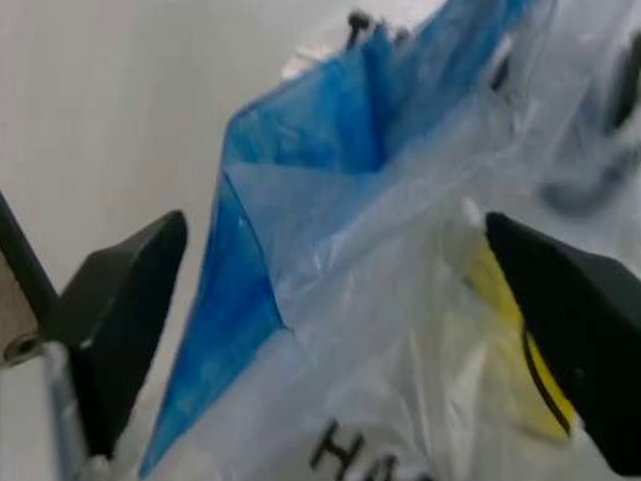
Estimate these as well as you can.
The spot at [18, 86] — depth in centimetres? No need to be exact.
55 centimeters
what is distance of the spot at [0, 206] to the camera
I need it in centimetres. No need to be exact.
59 centimeters
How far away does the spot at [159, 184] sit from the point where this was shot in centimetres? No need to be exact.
41 centimeters
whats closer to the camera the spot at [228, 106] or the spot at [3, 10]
The spot at [228, 106]
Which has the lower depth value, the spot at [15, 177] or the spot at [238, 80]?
The spot at [238, 80]
